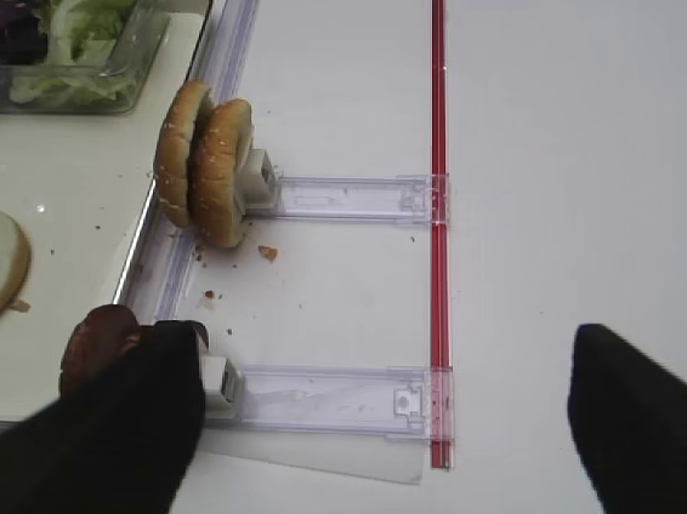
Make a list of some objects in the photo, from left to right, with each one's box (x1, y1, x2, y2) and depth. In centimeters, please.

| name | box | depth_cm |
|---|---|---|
| clear plastic rail | [206, 365, 453, 441] | 32.5 |
| clear plastic rail | [246, 176, 447, 224] | 40.1 |

